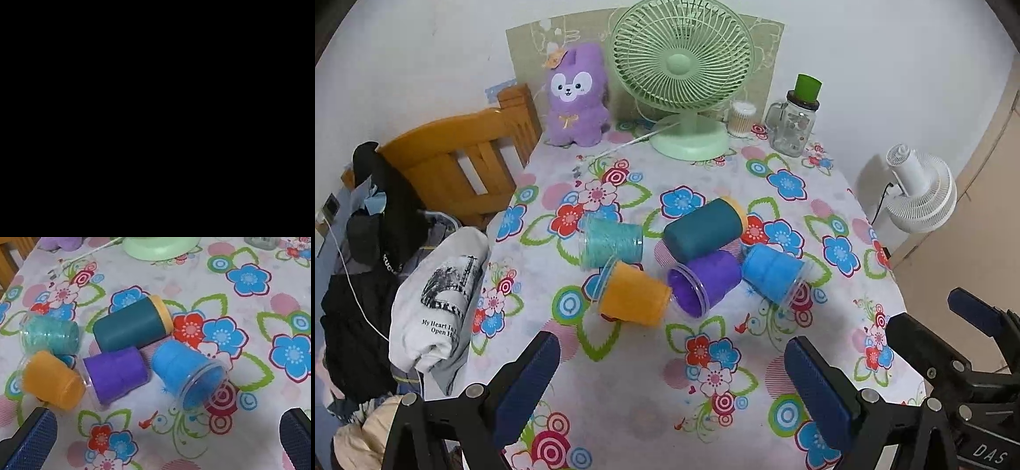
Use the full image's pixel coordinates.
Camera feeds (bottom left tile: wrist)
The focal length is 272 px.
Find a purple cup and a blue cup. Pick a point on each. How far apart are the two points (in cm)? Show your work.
Purple cup: at (117, 373), depth ≈ 32.9 cm
Blue cup: at (187, 373), depth ≈ 30.3 cm
Offset in the image plane ≈ 8.5 cm
Depth offset = 32.9 - 30.3 = 2.6 cm
Total distance = √(offset in the image plane² + depth offset²) = √(8.5² + 2.6²) = 8.9 cm
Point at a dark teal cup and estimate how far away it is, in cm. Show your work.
Position in the image: (132, 327)
Edge pixels: (98, 344), (168, 310)
Span in pixels = √((168 - 98)² + (344 - 310)²) = 78 px
Physical span ≈ 11.0 cm
Distance from the camera = focal length × physical span / span in pixels = 272 × 11.0 / 78 = 38.4 cm
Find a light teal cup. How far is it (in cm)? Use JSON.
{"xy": [50, 333], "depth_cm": 38.4}
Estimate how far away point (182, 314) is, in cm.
44.7
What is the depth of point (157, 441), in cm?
32.4
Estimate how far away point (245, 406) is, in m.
0.34
